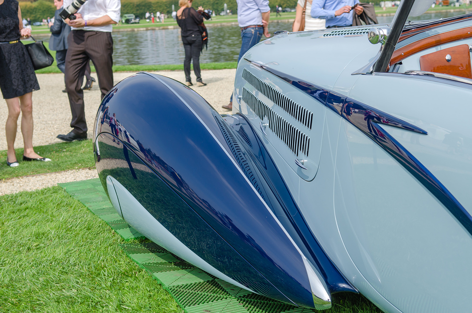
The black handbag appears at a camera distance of 478 centimetres.
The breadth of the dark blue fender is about 56 centimetres.
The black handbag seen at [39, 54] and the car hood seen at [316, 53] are 304 centimetres apart.
